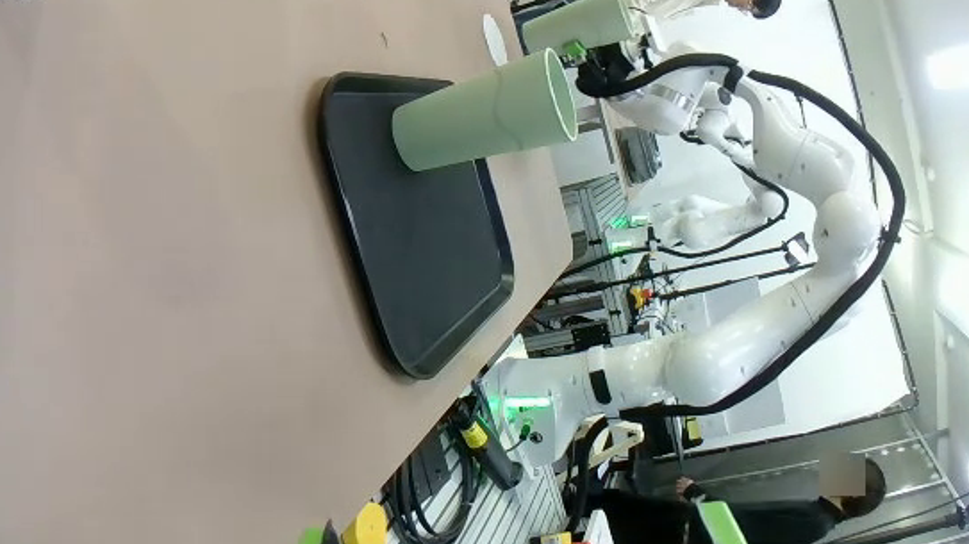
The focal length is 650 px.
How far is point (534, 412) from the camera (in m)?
0.98
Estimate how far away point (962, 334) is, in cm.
332.2
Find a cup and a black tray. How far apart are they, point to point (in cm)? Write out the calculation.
Cup: at (516, 109), depth ≈ 52.0 cm
Black tray: at (429, 239), depth ≈ 61.9 cm
Gap across the image ≈ 13.1 cm
Depth gap = 61.9 - 52.0 = 9.9 cm
Straight-line distance = sqrt(gap across the image^2 + depth gap^2) = sqrt(13.1^2 + 9.9^2) = 16.4 cm
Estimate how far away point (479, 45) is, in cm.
92.8
